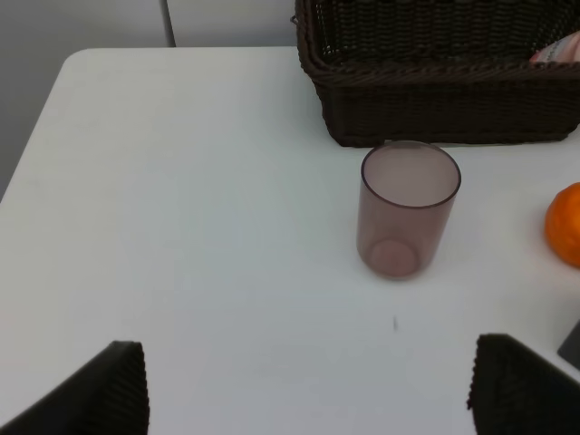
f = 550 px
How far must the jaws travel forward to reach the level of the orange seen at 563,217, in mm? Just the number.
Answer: 297
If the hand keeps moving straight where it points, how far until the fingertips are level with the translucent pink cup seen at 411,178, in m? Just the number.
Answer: 0.285
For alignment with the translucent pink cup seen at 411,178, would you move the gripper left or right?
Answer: right
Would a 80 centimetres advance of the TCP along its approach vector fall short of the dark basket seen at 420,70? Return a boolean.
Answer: false
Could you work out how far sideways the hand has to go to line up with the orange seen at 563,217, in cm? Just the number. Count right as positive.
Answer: 20.8
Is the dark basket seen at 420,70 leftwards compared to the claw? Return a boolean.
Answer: false
